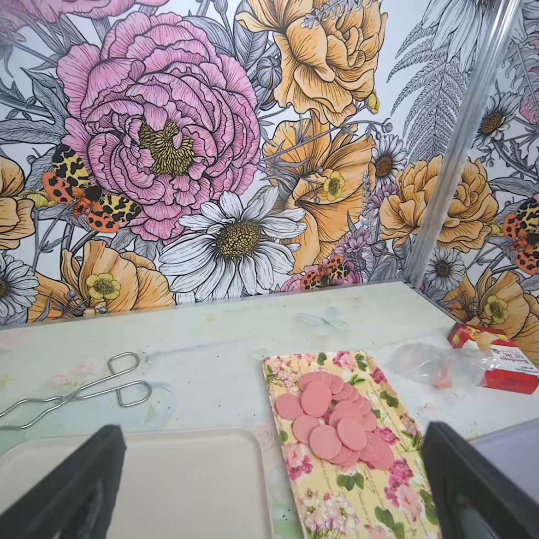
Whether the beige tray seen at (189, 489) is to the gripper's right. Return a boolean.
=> false
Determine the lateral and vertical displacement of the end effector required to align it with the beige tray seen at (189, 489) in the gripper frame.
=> 10.3 centimetres to the left, 29.2 centimetres down
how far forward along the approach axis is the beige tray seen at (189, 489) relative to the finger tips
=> around 15.1 centimetres
